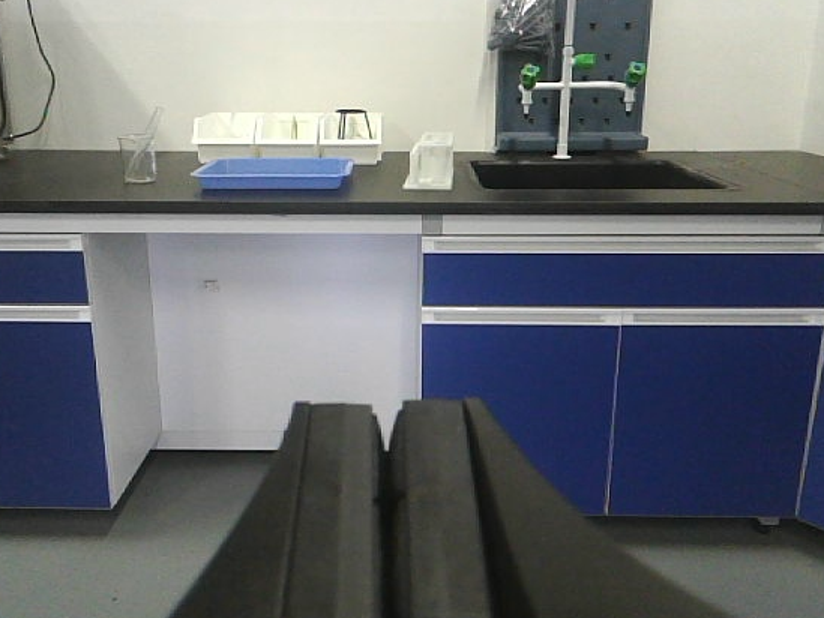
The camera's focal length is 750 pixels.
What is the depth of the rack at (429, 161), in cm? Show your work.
Physical size ≈ 8.7 cm
Opposite edges: (410, 161), (452, 161)
Size in the image = 452 - 410 = 42 px
Depth = focal length · physical size / size in the image = 750 · 8.7 / 42 = 155.4 cm
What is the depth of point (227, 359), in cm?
190.6
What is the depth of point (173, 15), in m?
2.044
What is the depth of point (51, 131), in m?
2.145
